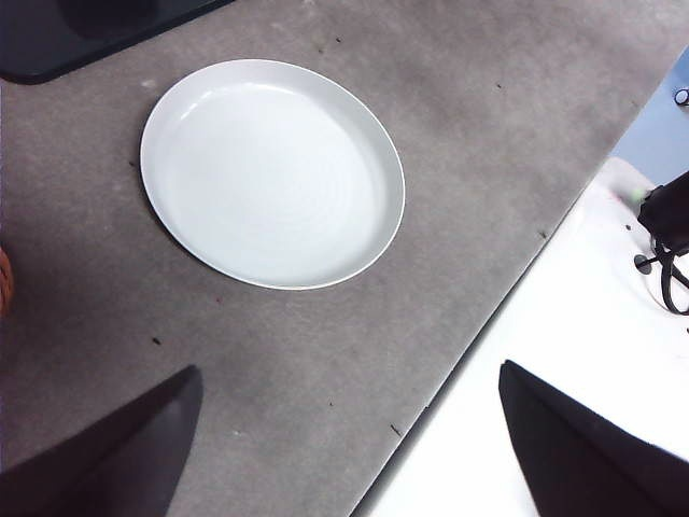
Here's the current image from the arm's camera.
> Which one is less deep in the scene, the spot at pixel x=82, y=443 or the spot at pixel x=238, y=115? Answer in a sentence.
Between the spot at pixel x=82, y=443 and the spot at pixel x=238, y=115, the one more in the foreground is the spot at pixel x=82, y=443.
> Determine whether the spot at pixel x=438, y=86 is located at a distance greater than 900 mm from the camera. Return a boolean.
false
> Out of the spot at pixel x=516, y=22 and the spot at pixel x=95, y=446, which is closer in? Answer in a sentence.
Between the spot at pixel x=516, y=22 and the spot at pixel x=95, y=446, the one that comes first in depth is the spot at pixel x=95, y=446.
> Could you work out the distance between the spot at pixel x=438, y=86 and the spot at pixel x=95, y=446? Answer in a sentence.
The vector from the spot at pixel x=438, y=86 to the spot at pixel x=95, y=446 has a length of 439 mm.
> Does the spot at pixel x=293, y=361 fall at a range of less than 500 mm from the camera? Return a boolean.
true
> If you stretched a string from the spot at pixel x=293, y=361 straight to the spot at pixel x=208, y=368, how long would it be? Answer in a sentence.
The segment joining the spot at pixel x=293, y=361 and the spot at pixel x=208, y=368 has a length of 52 mm.
